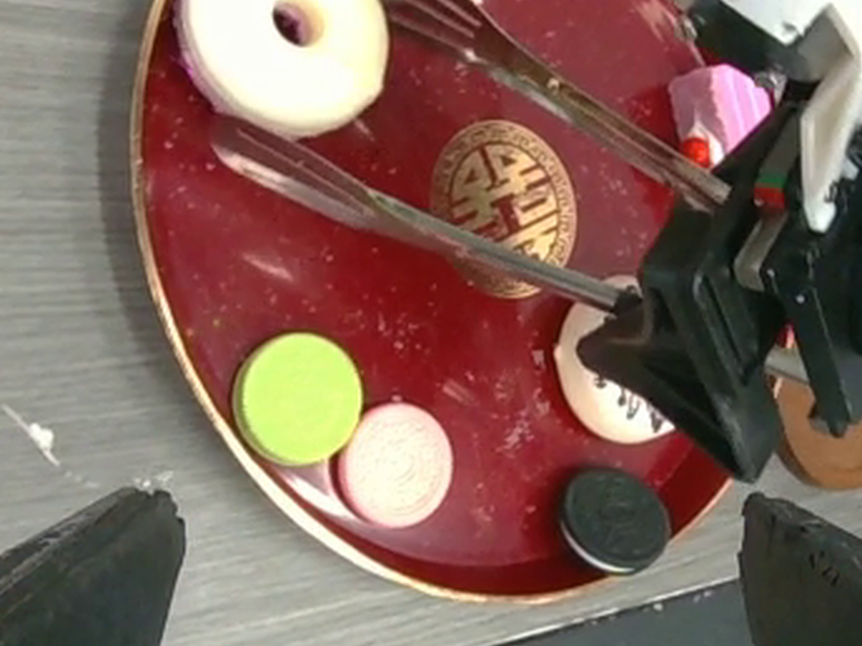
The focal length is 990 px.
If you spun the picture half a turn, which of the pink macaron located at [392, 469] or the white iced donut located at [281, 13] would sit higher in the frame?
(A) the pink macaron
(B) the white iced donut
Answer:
A
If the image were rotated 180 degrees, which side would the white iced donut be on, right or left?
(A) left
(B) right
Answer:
B
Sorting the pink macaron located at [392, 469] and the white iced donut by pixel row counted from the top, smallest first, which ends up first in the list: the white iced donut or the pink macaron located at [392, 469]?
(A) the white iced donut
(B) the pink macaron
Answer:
A
